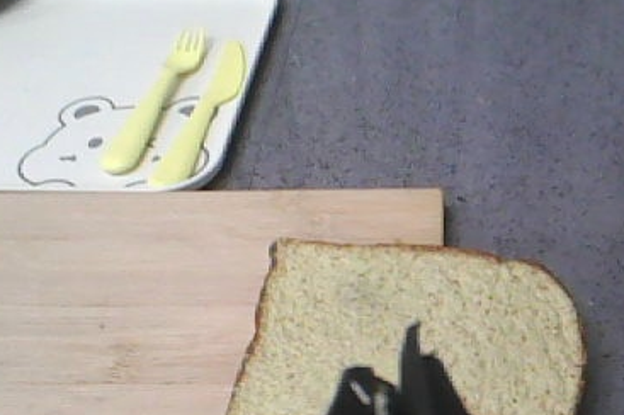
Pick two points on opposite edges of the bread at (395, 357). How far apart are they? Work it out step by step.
True size ~ 14.0 cm
Edge pixels: (245, 357), (584, 357)
Size in the image = 584 - 245 = 339 px
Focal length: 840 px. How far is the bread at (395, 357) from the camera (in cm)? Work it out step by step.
Depth = focal length * true size / size in the image = 840 * 14.0 / 339 = 34.7 cm
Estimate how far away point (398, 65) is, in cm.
57.9
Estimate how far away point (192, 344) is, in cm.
38.1
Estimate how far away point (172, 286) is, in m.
0.409
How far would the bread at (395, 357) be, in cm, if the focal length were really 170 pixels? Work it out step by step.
Depth = focal length * true size / size in the image = 170 * 14.0 / 339 = 7.0 cm
